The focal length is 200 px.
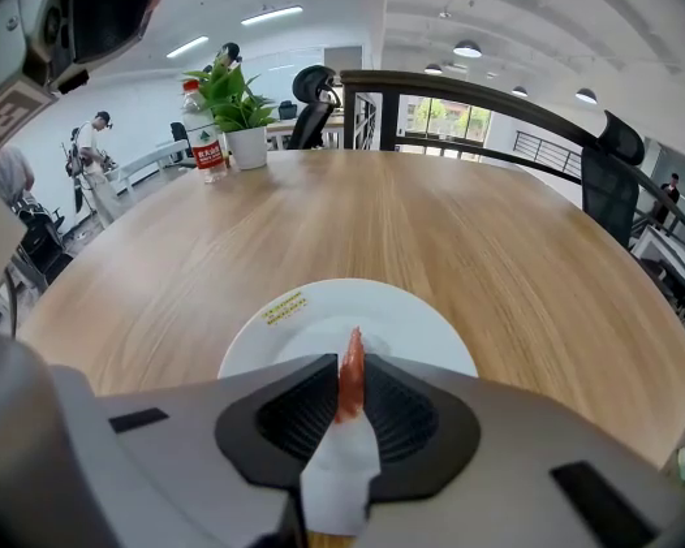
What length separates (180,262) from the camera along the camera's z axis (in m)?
0.202

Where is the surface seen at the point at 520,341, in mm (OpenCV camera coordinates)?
(146, 59, 125)

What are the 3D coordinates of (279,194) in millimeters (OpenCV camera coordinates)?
(-109, -135, 314)

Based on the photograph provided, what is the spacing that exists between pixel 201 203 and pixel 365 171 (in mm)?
339

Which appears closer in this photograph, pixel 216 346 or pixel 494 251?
pixel 216 346

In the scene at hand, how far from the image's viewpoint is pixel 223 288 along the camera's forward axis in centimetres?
17.5

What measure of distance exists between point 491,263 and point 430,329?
126mm

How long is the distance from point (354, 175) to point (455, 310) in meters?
0.333

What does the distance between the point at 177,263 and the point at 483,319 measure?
0.327 metres

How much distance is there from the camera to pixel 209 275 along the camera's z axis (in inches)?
7.36

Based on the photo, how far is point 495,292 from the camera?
0.160 m

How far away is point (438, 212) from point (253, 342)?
27.9 cm

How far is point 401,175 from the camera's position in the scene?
37.6 cm

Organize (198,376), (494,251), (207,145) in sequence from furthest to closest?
(207,145) > (494,251) > (198,376)

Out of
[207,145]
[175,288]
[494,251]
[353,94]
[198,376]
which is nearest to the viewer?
[198,376]

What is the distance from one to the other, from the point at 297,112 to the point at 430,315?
5.386 meters

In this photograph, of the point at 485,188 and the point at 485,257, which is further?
the point at 485,188

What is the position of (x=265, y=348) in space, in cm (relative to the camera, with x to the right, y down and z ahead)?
(-5.5, 5.3, 13.2)

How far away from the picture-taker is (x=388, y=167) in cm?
41.5

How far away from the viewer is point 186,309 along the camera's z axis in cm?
15.8

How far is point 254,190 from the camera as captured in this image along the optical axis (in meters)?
0.334

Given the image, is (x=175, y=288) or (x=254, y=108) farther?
(x=254, y=108)

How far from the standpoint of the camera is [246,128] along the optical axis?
14.31 inches
